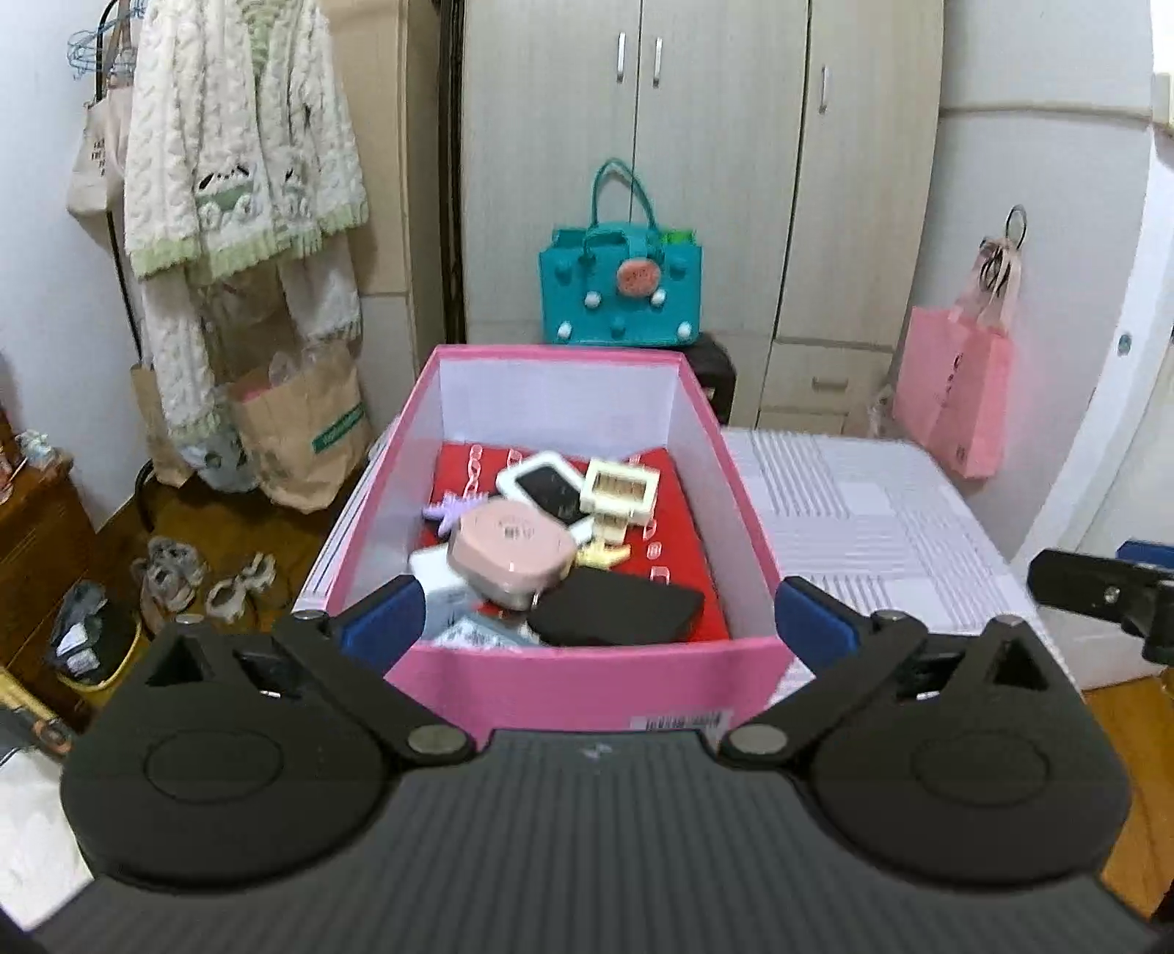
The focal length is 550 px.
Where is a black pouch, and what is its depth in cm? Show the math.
Position in the image: (618, 616)
Edges: (533, 606), (703, 606)
Size in pixels = 703 - 533 = 170 px
Real size: about 9.8 cm
Depth = focal length * real size / size in pixels = 550 * 9.8 / 170 = 31.7 cm
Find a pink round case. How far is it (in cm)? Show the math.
Position in the image: (510, 551)
Edges: (458, 516), (556, 584)
Size in pixels = sqrt((556 - 458)^2 + (584 - 516)^2) = 119 px
Real size: about 7.6 cm
Depth = focal length * real size / size in pixels = 550 * 7.6 / 119 = 35.1 cm
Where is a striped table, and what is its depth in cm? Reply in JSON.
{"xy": [857, 514], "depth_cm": 46.6}
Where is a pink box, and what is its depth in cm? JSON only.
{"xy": [588, 677], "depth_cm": 21.0}
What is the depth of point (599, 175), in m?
1.012
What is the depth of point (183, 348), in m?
0.788
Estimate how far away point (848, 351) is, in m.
1.250
